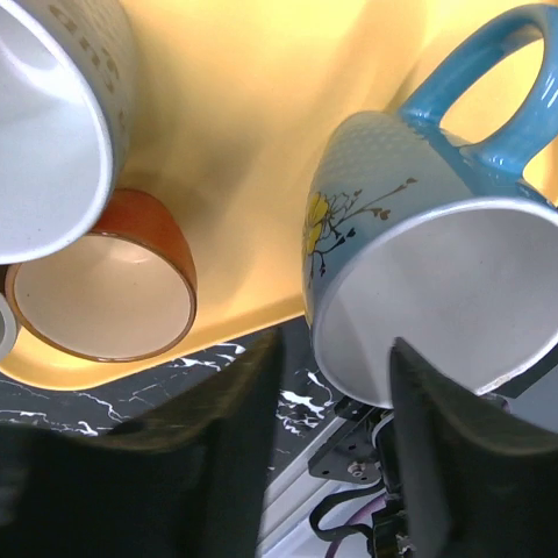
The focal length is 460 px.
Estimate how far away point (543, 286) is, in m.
0.14
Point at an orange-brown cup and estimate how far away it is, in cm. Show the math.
Pixel: (111, 299)
Edge pixels: (44, 341), (184, 240)
Apparent span = sqrt((184 - 44)**2 + (341 - 240)**2) = 173 px
Real span ~ 6.6 cm
Distance = focal length * real span / apparent span = 460 * 6.6 / 173 = 17.5 cm
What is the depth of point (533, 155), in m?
0.12
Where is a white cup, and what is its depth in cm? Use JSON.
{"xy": [36, 174], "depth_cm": 12.7}
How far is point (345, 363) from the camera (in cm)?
14.7
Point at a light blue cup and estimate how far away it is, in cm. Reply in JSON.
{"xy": [434, 250], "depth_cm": 17.8}
